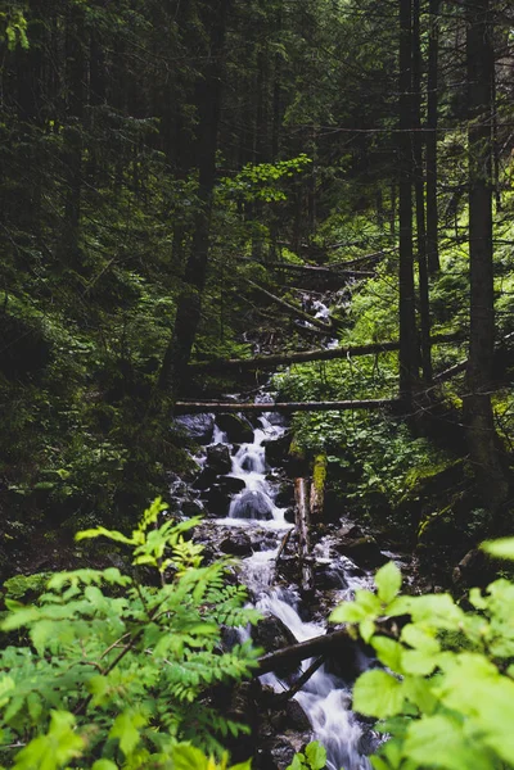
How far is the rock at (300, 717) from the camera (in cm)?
538.3
